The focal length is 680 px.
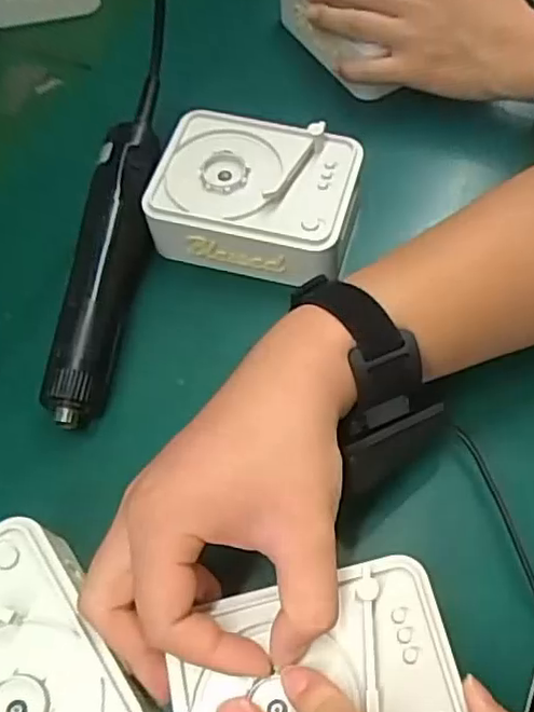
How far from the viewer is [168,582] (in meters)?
0.277

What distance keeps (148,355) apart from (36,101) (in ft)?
0.899

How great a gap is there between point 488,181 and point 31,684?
1.485 feet

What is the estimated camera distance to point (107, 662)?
0.302m

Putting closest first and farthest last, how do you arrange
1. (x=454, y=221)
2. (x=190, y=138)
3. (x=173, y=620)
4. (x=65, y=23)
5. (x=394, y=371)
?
(x=173, y=620), (x=394, y=371), (x=454, y=221), (x=190, y=138), (x=65, y=23)

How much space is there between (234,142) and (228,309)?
0.109 m

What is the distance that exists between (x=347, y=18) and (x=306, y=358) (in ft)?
1.019

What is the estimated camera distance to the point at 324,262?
1.372ft

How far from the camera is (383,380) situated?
31.4 cm

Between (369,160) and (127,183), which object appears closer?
(127,183)

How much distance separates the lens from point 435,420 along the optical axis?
0.358 meters

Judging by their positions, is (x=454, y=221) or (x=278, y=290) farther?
(x=278, y=290)

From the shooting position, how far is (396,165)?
518mm

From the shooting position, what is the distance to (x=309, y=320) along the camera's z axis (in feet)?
1.026

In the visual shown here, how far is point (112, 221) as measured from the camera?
44.0 centimetres

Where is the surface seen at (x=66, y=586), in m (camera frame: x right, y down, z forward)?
(-0.094, 0.109, 0.325)

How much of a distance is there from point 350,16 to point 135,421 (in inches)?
12.70

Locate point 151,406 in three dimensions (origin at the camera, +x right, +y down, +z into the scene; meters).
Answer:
(-0.068, 0.030, 0.408)

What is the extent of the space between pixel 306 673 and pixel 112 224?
291 mm

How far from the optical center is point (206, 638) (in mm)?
281

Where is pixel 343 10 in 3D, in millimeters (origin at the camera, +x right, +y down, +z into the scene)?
(56, -246, 494)

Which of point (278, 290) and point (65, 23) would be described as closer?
point (278, 290)

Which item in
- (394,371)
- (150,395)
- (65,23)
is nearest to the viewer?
(394,371)
